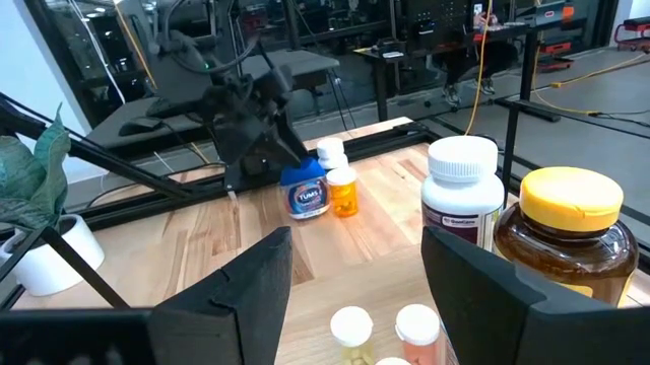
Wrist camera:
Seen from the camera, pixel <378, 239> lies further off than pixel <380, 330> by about 0.165 m.
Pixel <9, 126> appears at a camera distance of 0.480 m.
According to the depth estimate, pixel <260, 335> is 0.071 m from the camera.
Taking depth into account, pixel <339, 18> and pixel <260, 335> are 3.678 m apart.
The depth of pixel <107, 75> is 3.063 m.
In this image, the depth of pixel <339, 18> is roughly 3.324 m.
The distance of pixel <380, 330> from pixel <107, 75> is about 3.708 m.
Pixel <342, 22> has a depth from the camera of 3.346 m.
